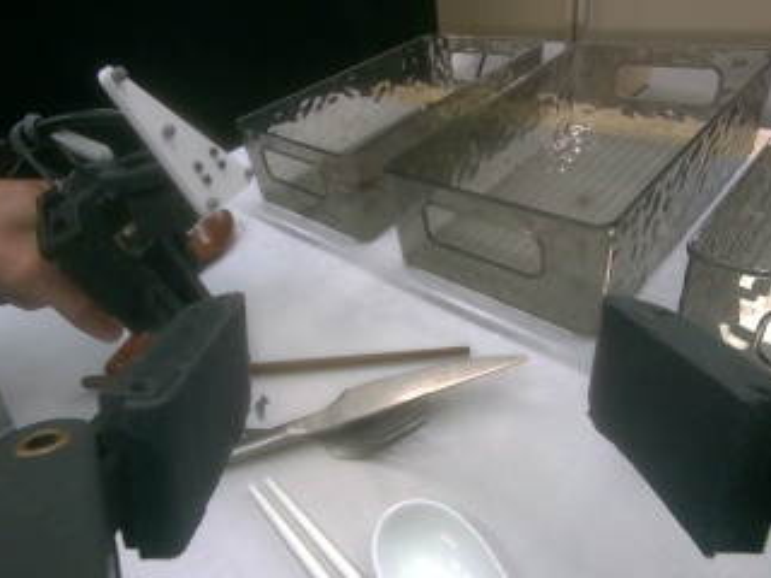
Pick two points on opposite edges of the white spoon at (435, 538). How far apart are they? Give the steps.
Actual span ~ 4.2 cm
Endpoints: (374, 538), (480, 538)
Apparent span = 480 - 374 = 106 px
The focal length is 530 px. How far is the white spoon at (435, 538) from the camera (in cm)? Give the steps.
Depth = focal length * actual span / apparent span = 530 * 4.2 / 106 = 21.0 cm
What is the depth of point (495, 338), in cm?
30.9
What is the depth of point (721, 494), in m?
0.071
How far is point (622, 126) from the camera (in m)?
0.463
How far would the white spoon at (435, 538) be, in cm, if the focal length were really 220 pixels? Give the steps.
Depth = focal length * actual span / apparent span = 220 * 4.2 / 106 = 8.7 cm
